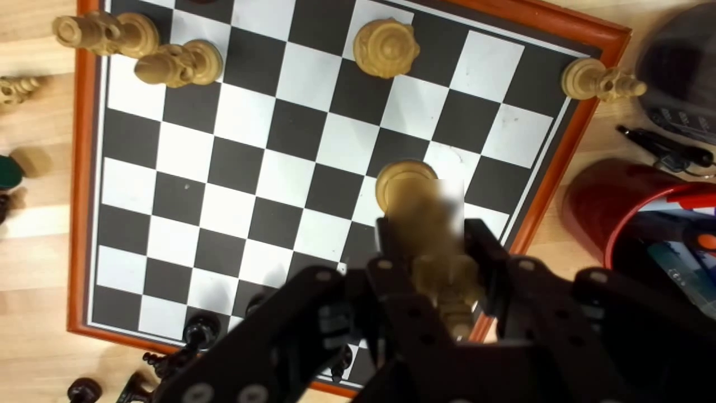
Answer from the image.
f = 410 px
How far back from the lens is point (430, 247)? 6.1 in
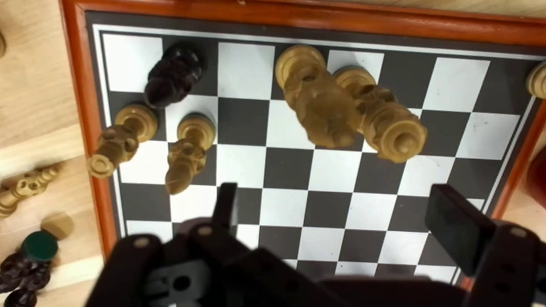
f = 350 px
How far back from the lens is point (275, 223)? 12.4 in
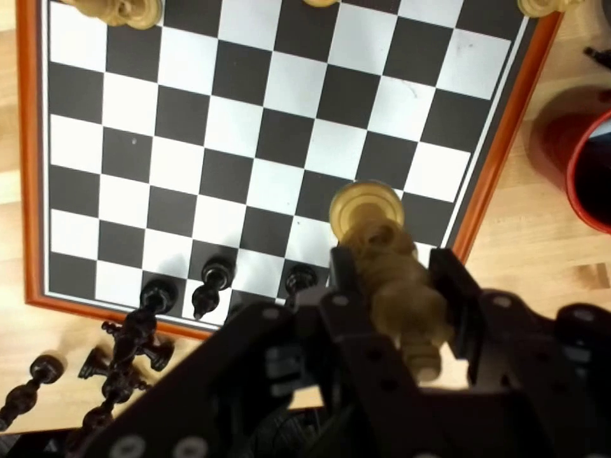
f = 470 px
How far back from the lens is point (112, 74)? 13.6 in
